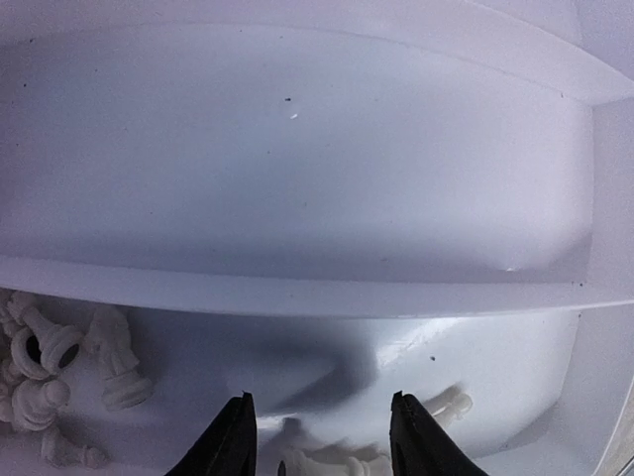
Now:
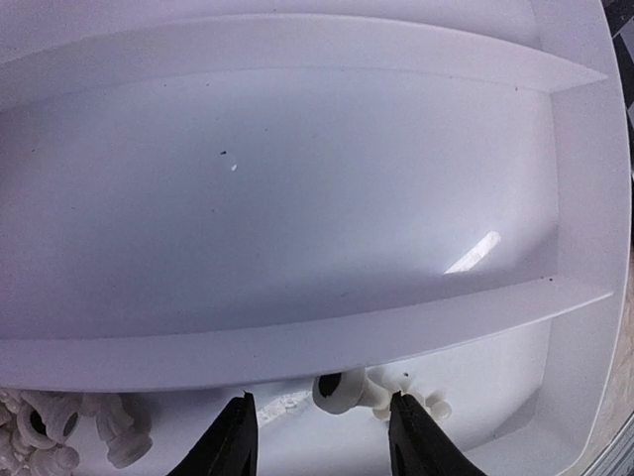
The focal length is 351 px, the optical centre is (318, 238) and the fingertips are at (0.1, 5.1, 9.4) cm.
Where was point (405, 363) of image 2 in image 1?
[433, 346]
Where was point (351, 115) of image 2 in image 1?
[411, 88]
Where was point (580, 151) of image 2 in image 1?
[617, 163]
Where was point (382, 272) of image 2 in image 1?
[422, 244]
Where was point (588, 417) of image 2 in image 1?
[604, 435]
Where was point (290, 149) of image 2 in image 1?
[352, 107]
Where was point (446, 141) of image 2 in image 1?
[493, 131]
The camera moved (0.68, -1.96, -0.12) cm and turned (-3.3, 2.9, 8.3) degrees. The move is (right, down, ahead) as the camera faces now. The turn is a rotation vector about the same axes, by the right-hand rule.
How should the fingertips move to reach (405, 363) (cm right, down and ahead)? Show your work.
Match in image 1: (433, 346)
Lens distortion: small
Corrected for the turn = (433, 346) rotated by (3.3, -2.9, -8.3) degrees = (425, 307)
Disparity in y = 307 - 363 = -56 px
Pixels from centre = 307 - 238 = 69 px
Depth = (focal length * move down - pixels from centre * move ahead) / disparity = (351 * (-1.96) - 69 * (-0.12)) / (-56) = (-687.96 - (-8.28)) / (-56) = -679.68 / (-56) = 12.1 cm
Right of the camera ~ 3.2 cm
Down from the camera ~ 4.6 cm
Offset = (right, down, depth) - fingertips = (3.2, 4.6, 12.1) - (0.1, 5.1, 9.4) = (3.1, -0.5, 2.7) cm
Would closing now pinch that exact spot? no
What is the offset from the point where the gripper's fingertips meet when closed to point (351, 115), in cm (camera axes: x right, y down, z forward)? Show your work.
Match in image 1: (411, 88)
Lens distortion: too large to triangulate
Depth by eye ~ 10.1 cm
Right of the camera ~ 1.0 cm
Down from the camera ~ -3.7 cm
Offset = (right, down, depth) - fingertips = (1.0, -3.7, 10.1) - (0.1, 5.1, 9.4) = (0.9, -8.8, 0.7) cm
Would closing now pinch that exact spot? no
